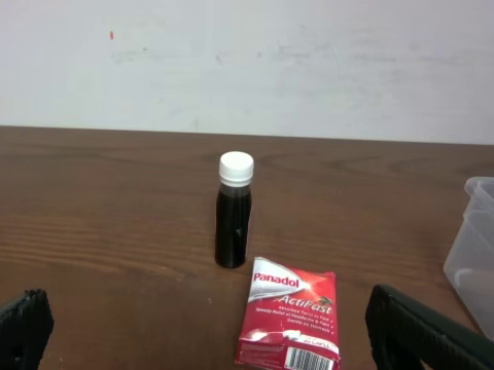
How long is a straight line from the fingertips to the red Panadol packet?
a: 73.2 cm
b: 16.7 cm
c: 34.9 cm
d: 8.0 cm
b
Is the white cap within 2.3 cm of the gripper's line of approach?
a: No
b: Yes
a
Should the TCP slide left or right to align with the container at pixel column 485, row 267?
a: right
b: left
a
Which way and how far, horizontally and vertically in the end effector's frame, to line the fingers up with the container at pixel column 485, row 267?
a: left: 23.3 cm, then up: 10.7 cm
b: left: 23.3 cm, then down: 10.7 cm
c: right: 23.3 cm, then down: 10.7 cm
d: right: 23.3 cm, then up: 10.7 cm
c
